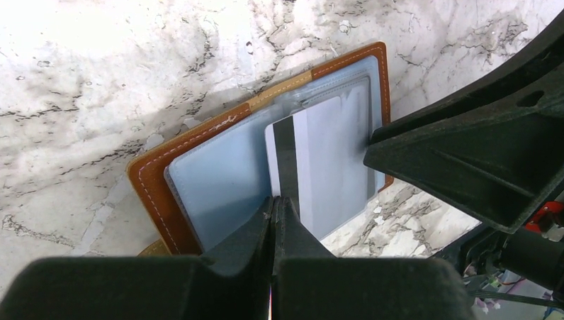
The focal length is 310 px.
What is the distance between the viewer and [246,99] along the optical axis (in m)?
0.15

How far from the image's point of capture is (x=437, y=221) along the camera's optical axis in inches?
11.41

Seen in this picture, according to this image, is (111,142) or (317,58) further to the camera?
(317,58)

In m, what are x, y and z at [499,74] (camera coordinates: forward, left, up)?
(0.150, -0.109, 0.043)

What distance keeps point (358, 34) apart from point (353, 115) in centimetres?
4.9

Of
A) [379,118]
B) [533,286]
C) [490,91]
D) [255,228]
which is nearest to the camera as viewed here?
[255,228]

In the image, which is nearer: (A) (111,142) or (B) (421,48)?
(A) (111,142)

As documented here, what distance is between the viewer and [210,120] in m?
0.13

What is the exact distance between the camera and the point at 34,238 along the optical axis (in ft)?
0.40

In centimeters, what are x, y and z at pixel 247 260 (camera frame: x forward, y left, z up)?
(7.4, 0.8, -2.4)

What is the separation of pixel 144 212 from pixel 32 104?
0.06 metres

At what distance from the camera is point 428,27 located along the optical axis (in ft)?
0.69

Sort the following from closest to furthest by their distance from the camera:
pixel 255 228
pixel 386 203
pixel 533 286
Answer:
pixel 255 228
pixel 386 203
pixel 533 286

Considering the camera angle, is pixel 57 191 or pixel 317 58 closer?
pixel 57 191

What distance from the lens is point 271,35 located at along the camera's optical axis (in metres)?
0.15

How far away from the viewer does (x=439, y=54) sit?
0.739ft

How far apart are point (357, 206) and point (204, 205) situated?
0.362 ft

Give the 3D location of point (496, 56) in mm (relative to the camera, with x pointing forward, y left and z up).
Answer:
(268, -191, 92)

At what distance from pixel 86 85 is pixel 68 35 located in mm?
18

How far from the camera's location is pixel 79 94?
0.386ft

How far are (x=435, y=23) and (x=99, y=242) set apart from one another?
24.3 cm

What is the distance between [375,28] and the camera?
0.19m

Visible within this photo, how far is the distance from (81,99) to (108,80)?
1.2 centimetres
